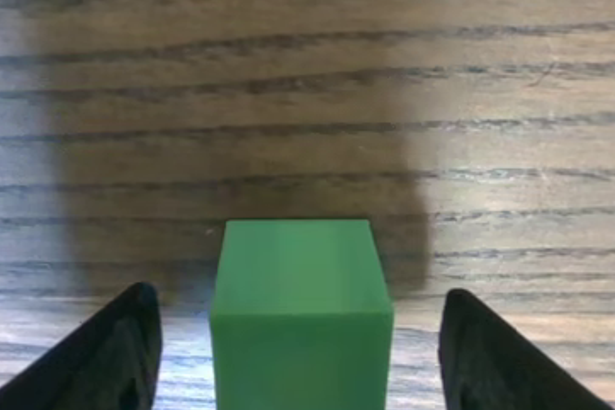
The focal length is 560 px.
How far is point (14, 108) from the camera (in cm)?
9.3
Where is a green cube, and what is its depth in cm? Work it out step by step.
Pixel: (301, 320)
Edges: (211, 331), (391, 331)
Size in pixels = 391 - 211 = 180 px
Actual size ≈ 2.5 cm
Depth = focal length · actual size / size in pixels = 560 · 2.5 / 180 = 7.8 cm
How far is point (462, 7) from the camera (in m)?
0.089
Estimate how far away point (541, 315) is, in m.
0.111
